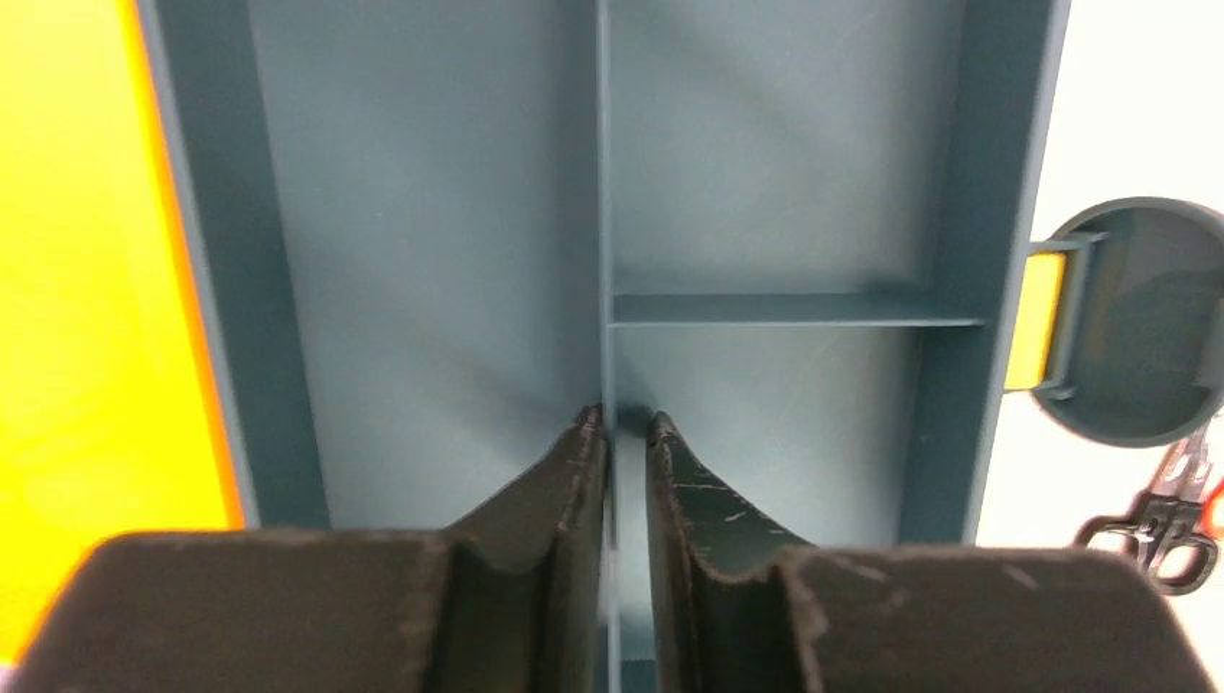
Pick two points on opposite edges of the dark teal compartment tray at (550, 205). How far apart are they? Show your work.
Actual span ≈ 15.5 cm
Edge pixels: (212, 340), (1009, 340)
Apparent span = 1009 - 212 = 797 px
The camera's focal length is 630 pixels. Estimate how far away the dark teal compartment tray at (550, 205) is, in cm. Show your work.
Depth = focal length · actual span / apparent span = 630 · 15.5 / 797 = 12.3 cm
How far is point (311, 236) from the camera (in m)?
0.139
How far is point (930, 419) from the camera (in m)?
0.141
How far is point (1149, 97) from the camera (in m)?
0.224
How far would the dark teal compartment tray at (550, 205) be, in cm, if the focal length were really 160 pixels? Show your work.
Depth = focal length · actual span / apparent span = 160 · 15.5 / 797 = 3.1 cm
